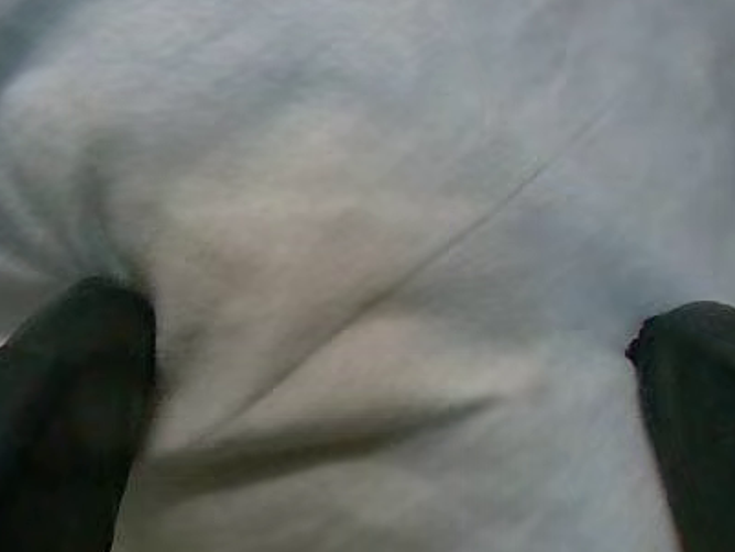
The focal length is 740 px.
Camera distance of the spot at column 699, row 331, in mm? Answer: I'd say 88mm.
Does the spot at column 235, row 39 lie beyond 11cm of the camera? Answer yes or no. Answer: No.
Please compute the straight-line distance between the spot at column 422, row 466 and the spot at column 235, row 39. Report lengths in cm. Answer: My estimate is 5.4cm.
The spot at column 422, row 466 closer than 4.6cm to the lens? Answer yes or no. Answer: No.
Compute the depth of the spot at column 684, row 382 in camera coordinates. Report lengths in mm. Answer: The spot at column 684, row 382 sits about 88mm away.
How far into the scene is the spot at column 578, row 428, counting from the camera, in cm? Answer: It's about 9.2cm away.
